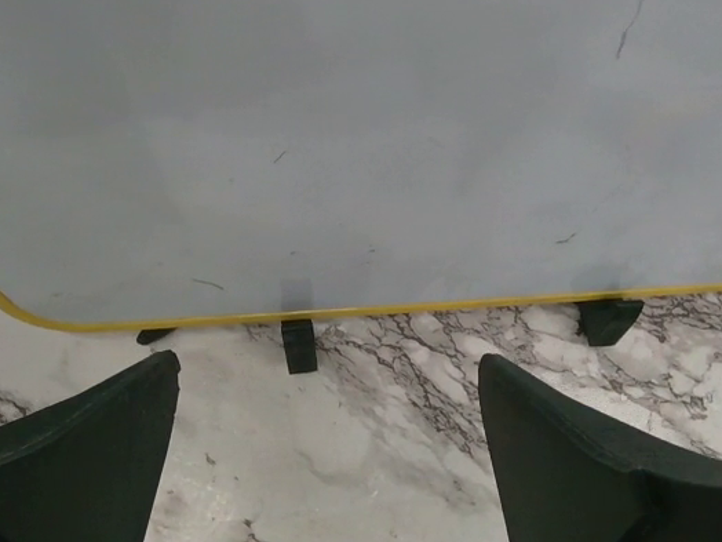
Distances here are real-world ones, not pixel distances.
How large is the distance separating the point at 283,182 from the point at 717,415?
9.54 inches

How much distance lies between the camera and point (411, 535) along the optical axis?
24.1cm

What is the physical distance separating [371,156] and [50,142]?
8.1 cm

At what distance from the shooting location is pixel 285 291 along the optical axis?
0.695ft

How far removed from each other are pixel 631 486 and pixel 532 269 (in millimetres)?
154

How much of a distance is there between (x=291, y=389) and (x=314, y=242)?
0.298 feet

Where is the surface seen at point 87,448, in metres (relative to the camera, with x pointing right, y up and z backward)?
(-0.050, -0.032, -0.096)

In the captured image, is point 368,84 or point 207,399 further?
point 207,399

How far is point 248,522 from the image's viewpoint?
23.6 cm

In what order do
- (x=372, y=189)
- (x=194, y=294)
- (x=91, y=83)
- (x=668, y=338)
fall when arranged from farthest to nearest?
(x=668, y=338)
(x=194, y=294)
(x=372, y=189)
(x=91, y=83)

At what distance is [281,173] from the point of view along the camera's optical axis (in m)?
0.151

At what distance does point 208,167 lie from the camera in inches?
5.77

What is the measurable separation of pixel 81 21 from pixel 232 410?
0.176 metres

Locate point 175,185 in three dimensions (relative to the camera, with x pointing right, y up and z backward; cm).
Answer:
(-5.2, 2.4, -15.2)

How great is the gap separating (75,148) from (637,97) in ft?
0.467

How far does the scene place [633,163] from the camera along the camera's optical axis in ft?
0.533

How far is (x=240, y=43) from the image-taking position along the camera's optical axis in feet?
0.376

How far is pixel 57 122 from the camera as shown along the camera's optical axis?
0.127 metres

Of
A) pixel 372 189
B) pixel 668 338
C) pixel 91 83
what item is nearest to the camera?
pixel 91 83

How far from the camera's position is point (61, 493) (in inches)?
3.42

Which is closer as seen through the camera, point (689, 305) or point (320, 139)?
point (320, 139)

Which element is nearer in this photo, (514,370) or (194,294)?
(514,370)

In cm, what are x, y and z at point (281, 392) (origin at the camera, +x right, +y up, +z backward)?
(-3.6, -5.6, -24.5)
